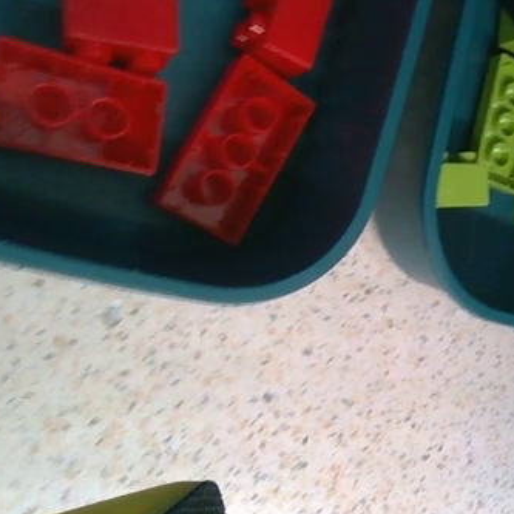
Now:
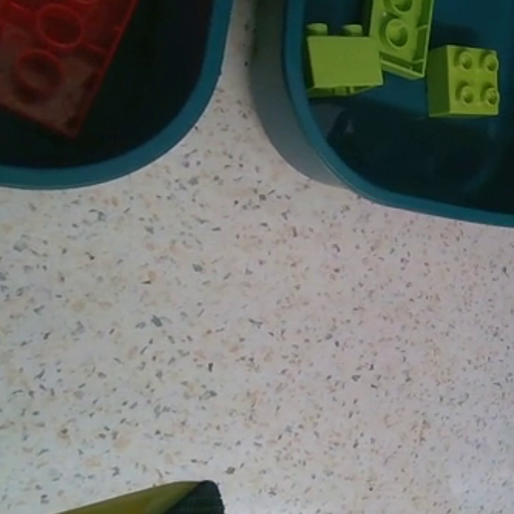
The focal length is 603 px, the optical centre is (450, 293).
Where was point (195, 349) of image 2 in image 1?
[295, 424]
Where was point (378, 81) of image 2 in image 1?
[486, 201]
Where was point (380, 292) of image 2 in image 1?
[456, 380]
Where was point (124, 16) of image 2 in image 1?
[288, 143]
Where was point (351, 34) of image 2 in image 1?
[466, 161]
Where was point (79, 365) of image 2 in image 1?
[200, 432]
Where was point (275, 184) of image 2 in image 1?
[379, 280]
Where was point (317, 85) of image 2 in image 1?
[439, 205]
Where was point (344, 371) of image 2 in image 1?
[417, 451]
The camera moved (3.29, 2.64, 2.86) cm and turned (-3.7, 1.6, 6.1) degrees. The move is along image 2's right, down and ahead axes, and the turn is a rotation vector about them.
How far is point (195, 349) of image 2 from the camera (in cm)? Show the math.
Match in image 1: (295, 424)
Lens distortion: small
Corrected for the turn = (295, 424) rotated by (3.7, -1.6, -6.1) degrees = (292, 401)
Shift in x = 292 - 195 = 97 px
Pixels from centre = 292 - 450 = -158 px
Depth = (focal length * move right - pixels from centre * move ahead) / shift = (603 * 3.29 - (-158) * 2.86) / 97 = (1983.87 - (-451.88)) / 97 = 2435.75 / 97 = 25.1 cm
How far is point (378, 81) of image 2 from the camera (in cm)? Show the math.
Match in image 1: (486, 201)
Lens distortion: small
Corrected for the turn = (486, 201) rotated by (3.7, -1.6, -6.1) degrees = (457, 158)
Shift in x = 457 - 378 = 79 px
Pixels from centre = 457 - 450 = 7 px
Depth = (focal length * move right - pixels from centre * move ahead) / shift = (603 * 3.29 - 7 * 2.86) / 79 = (1983.87 - 20.02) / 79 = 1963.85 / 79 = 24.9 cm
